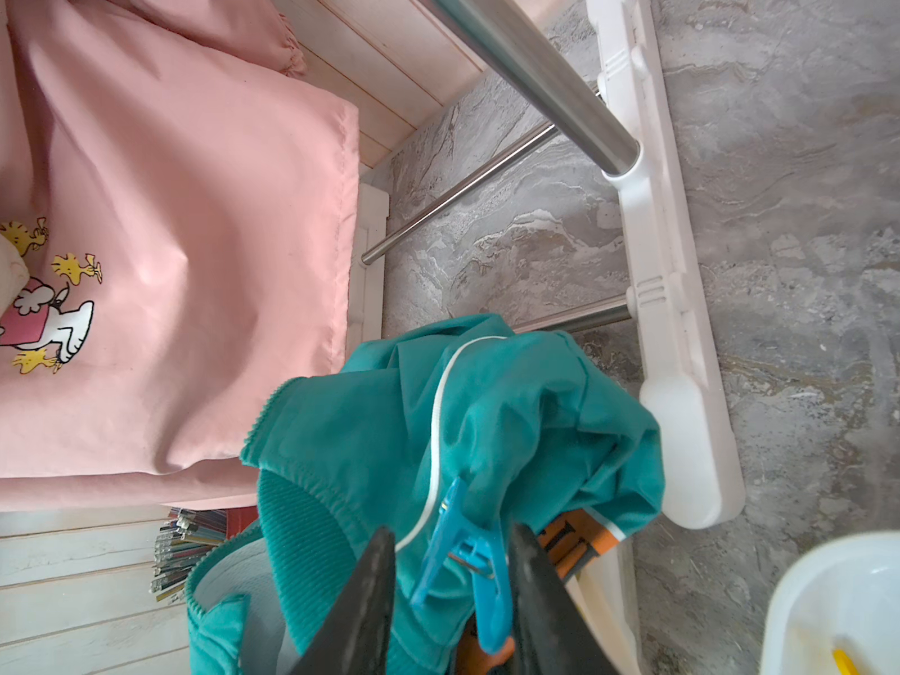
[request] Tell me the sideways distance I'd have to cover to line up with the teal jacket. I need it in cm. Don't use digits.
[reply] five centimetres left
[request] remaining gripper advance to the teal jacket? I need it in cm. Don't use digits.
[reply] five centimetres
